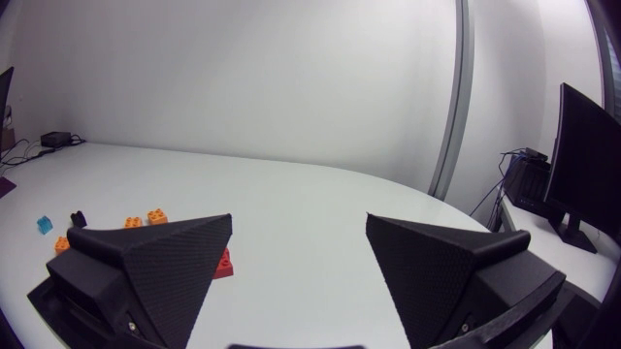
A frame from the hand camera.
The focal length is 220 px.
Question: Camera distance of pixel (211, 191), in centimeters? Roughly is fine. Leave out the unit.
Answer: 50

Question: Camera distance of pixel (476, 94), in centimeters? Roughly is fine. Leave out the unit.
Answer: 77

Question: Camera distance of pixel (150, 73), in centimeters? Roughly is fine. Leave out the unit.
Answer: 65

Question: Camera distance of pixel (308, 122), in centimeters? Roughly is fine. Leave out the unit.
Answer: 77

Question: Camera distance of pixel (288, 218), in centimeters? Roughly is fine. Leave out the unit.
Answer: 44

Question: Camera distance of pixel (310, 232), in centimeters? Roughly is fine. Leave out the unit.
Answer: 40

